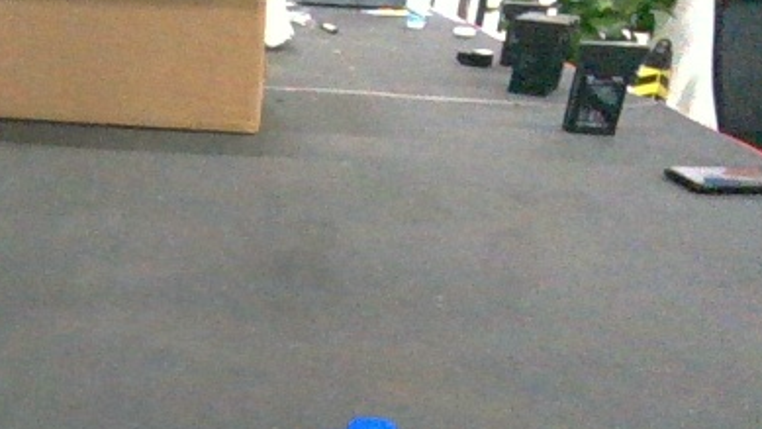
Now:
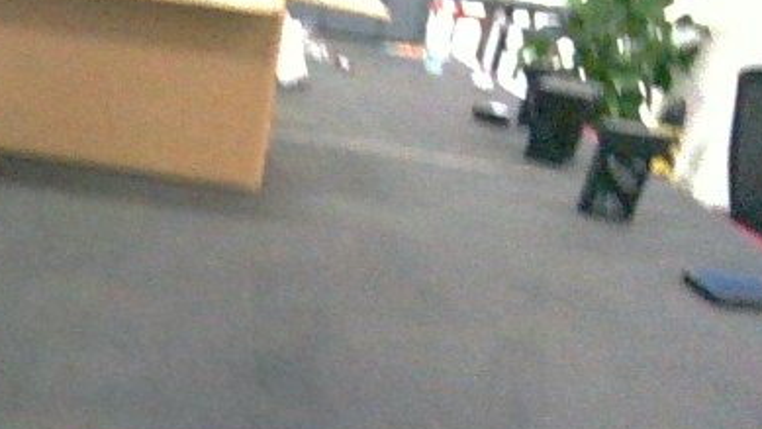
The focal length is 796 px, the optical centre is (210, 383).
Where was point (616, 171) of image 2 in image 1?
[596, 89]
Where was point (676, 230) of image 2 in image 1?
[658, 138]
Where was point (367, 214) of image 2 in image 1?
[362, 145]
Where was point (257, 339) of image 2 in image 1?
[271, 245]
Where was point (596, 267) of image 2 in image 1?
[582, 171]
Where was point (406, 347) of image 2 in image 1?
[408, 242]
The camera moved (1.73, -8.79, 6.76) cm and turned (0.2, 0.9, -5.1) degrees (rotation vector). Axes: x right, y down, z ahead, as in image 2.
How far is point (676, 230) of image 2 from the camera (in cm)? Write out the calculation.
In image 1: (658, 138)
Lens distortion: small
With the camera's turn undone = (658, 138) rotated by (-0.2, -0.9, 5.1) degrees = (661, 183)
Shift in y = 183 − 230 = -47 px
Pixels from centre = 183 − 383 = -200 px
Depth = (focal length × move down − pixels from centre × move ahead) / shift = (796 × (-8.79) − (-200) × 6.76) / (-47) = (-6996.84 − (-1352)) / (-47) = -5644.84 / (-47) = 120.1 cm
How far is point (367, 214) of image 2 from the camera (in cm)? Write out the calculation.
In image 1: (362, 145)
Lens distortion: small
With the camera's turn undone = (362, 145) rotated by (-0.2, -0.9, 5.1) degrees = (369, 163)
Shift in y = 163 − 214 = -51 px
Pixels from centre = 163 − 383 = -220 px
Depth = (focal length × move down − pixels from centre × move ahead) / shift = (796 × (-8.79) − (-220) × 6.76) / (-51) = (-6996.84 − (-1487.2)) / (-51) = -5509.64 / (-51) = 108.0 cm
